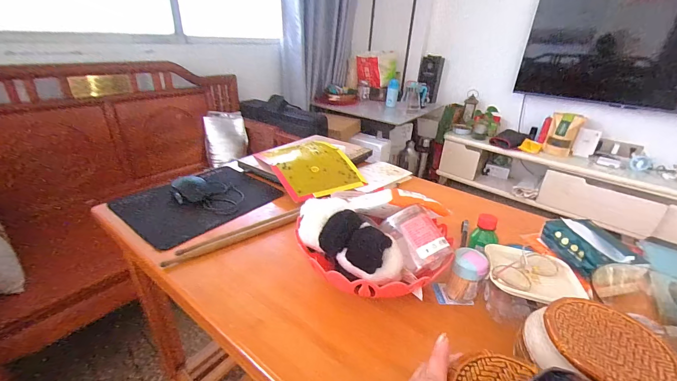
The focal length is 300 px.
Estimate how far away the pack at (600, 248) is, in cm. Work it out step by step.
Edge pixels: (541, 232), (647, 262)
Actual size ≈ 18.1 cm
Size in pixels = sqrt((647 - 541)^2 + (262 - 232)^2) = 110 px
Distance = focal length * actual size / size in pixels = 300 * 18.1 / 110 = 49.4 cm
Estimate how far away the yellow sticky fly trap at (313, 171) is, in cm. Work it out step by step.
Edge pixels: (270, 166), (367, 183)
Actual size ≈ 25.8 cm
Size in pixels = sqrt((367 - 270)^2 + (183 - 166)^2) = 98 px
Distance = focal length * actual size / size in pixels = 300 * 25.8 / 98 = 79.0 cm
